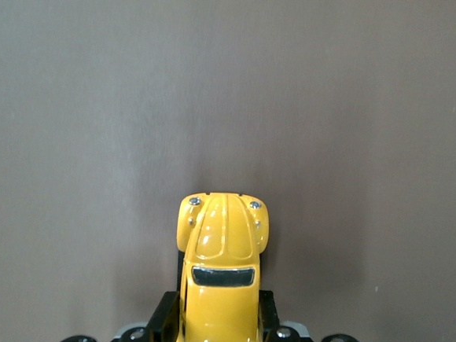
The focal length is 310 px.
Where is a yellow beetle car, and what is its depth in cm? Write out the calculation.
Pixel: (222, 228)
Opposite edges: (180, 284), (259, 286)
Size in the image = sqrt((259 - 180)**2 + (286 - 284)**2) = 79 px
Physical size ~ 3.7 cm
Depth = focal length * physical size / size in the image = 310 * 3.7 / 79 = 14.5 cm
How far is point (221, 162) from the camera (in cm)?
16.7
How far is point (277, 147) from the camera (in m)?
0.169
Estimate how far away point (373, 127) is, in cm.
17.4
